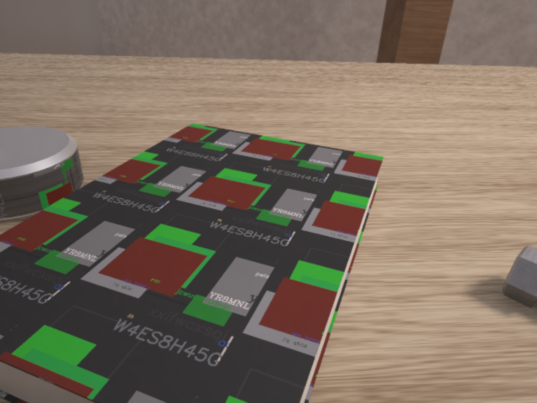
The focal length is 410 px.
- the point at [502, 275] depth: 22.8 centimeters.
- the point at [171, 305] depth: 16.2 centimeters.
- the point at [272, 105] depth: 49.2 centimeters.
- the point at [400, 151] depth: 38.1 centimeters.
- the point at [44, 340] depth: 14.5 centimeters.
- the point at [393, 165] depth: 35.2 centimeters.
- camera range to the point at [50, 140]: 27.9 centimeters.
